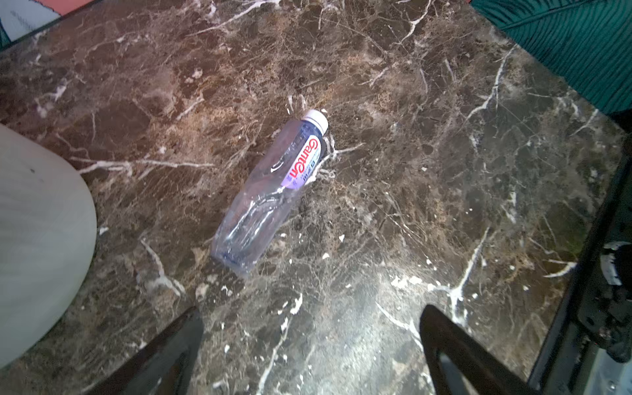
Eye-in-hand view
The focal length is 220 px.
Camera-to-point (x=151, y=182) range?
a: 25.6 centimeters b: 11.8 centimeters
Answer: a
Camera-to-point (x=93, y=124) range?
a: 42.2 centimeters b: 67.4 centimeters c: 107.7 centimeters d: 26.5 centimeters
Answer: d
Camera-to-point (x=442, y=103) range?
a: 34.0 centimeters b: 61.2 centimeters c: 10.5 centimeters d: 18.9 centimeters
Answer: a
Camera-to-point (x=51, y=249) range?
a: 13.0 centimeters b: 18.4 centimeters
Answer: b
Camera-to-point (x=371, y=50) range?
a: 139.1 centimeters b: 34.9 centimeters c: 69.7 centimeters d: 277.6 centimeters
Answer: b
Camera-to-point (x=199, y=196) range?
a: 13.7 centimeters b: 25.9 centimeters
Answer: b
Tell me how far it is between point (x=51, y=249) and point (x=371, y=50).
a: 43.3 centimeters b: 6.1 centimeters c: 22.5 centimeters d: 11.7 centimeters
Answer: a
